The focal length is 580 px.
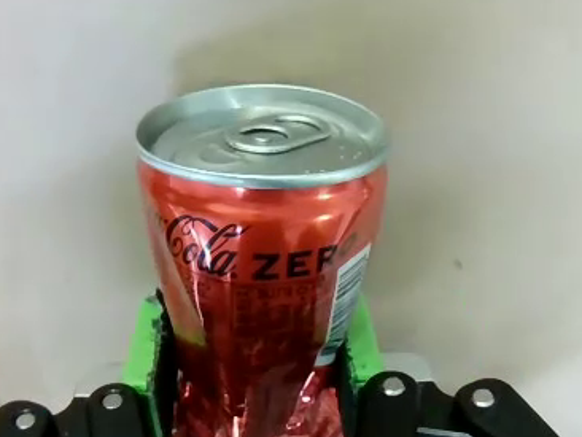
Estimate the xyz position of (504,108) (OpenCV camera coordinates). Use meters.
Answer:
(0.059, -0.029, 0.151)

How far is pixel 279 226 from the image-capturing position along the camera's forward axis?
0.337 feet

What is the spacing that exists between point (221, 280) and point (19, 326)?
10.0cm

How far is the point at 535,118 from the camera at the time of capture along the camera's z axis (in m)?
0.15

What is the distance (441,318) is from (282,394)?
0.09m

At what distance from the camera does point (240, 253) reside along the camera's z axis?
0.10 metres

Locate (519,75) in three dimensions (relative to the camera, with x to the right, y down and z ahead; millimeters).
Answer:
(62, -38, 145)

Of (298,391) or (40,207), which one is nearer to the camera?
(298,391)

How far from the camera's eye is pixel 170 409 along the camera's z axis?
0.411 feet

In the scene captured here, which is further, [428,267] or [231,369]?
[428,267]

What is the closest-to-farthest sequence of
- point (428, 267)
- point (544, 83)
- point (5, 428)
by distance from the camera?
point (5, 428) < point (544, 83) < point (428, 267)

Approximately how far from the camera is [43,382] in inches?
7.32

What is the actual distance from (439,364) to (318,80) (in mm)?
117

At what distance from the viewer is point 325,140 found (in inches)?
4.64

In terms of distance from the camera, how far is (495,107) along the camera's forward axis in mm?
150

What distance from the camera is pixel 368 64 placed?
0.14 meters

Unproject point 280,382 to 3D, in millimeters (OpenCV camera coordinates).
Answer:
(-2, 35, 120)

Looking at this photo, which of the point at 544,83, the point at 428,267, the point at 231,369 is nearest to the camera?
the point at 231,369

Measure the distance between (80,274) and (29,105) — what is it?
54mm

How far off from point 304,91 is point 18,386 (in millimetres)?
147

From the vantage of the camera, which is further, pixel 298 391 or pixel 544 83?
pixel 544 83

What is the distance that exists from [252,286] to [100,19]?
0.235 ft

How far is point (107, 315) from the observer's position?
17.2cm
